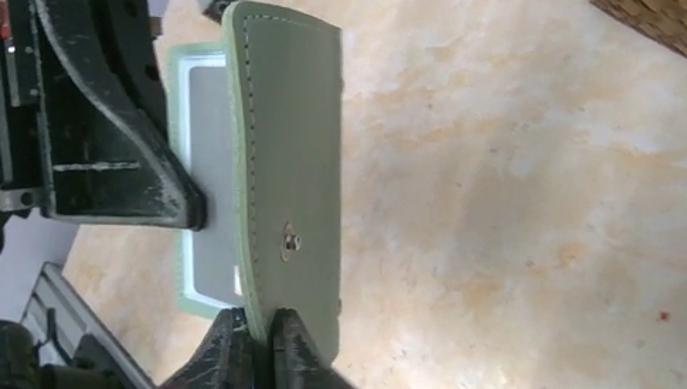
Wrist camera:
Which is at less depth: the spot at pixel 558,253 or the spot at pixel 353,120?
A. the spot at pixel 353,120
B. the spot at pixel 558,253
B.

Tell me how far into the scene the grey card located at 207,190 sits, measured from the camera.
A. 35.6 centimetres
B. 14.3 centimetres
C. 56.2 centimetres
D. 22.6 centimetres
D.

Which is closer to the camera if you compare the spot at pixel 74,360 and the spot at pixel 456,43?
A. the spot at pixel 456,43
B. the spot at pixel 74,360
A.

